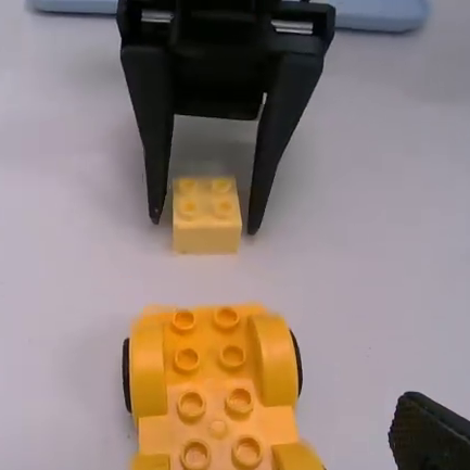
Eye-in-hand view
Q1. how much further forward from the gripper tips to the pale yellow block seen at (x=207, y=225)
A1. 4.6 inches

